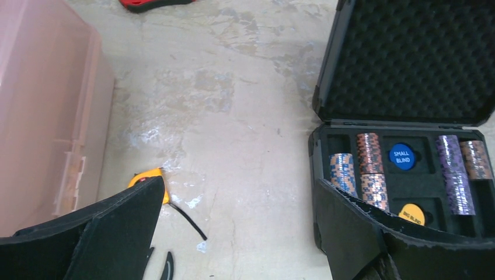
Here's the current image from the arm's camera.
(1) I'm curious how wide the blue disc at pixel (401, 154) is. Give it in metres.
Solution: About 0.049 m
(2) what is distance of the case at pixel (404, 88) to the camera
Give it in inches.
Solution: About 16.8 in
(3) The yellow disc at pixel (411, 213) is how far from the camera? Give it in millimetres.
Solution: About 426 mm
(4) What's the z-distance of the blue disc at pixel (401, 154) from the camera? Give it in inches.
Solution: About 17.8 in
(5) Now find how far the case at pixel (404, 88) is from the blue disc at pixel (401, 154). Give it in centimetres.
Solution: About 11.7 cm
